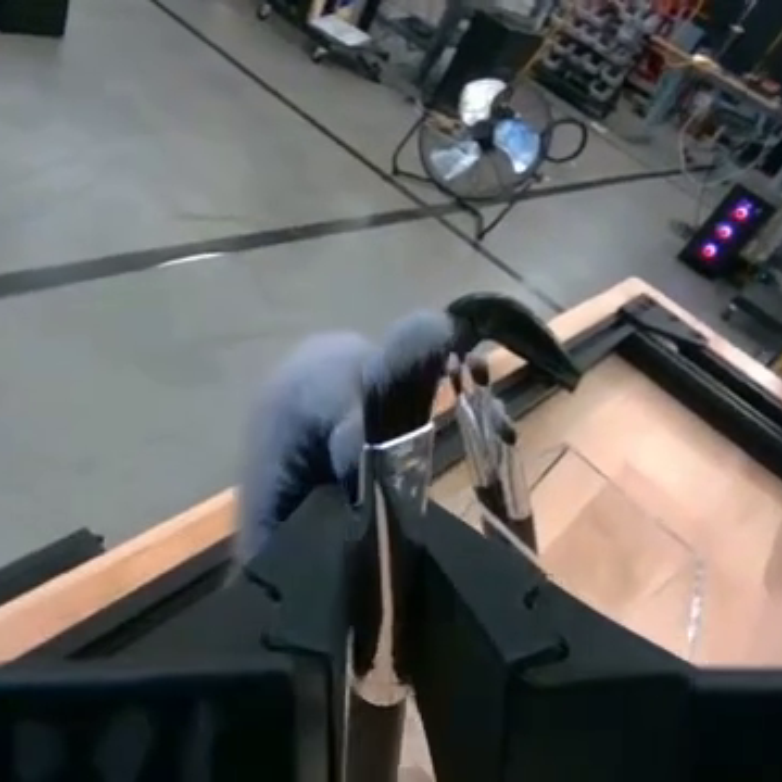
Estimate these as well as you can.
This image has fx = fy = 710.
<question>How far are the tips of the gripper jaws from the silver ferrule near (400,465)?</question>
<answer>The silver ferrule near (400,465) is located 12 mm from the end effector's fingertips.</answer>
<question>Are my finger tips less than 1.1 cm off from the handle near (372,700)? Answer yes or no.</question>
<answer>no</answer>
